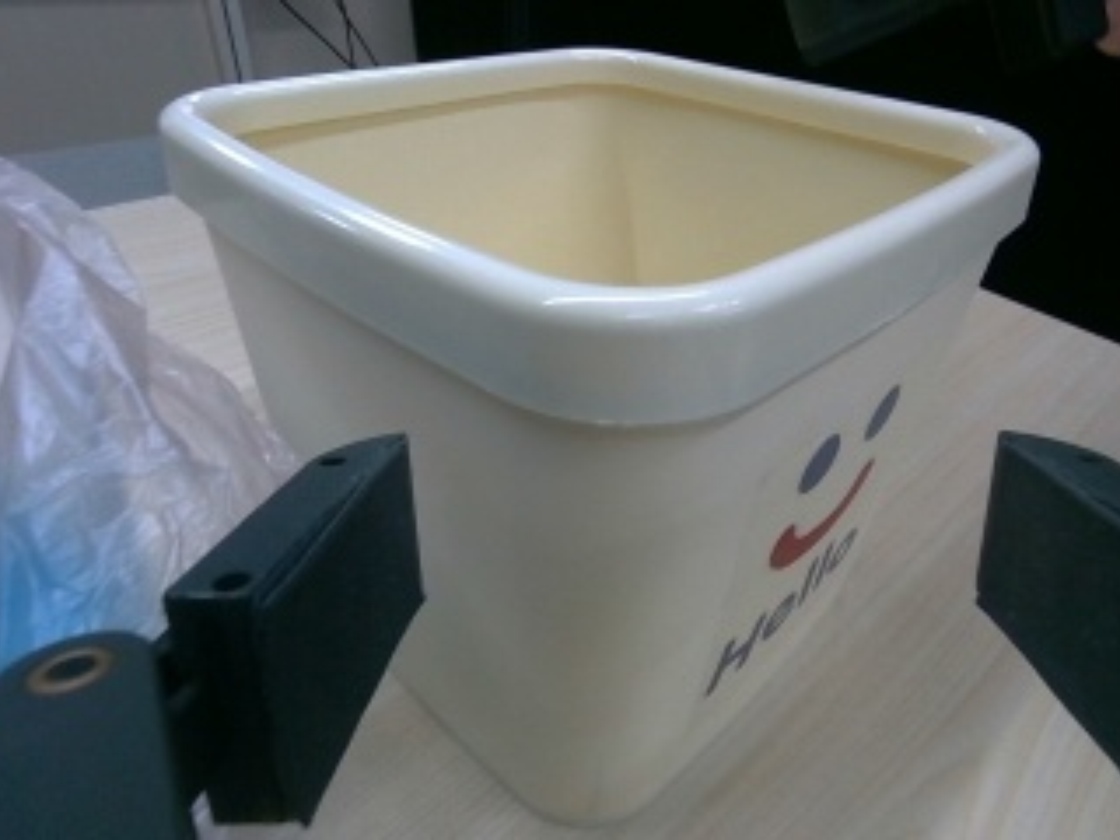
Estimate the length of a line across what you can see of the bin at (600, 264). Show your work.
True size ≈ 22.4 cm
Edge pixels: (588, 49), (665, 780)
Size in pixels = √((665 - 588)² + (780 - 49)²) = 735 px
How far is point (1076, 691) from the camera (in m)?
0.080
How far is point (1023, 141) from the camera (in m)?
0.183
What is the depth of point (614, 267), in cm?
28.9
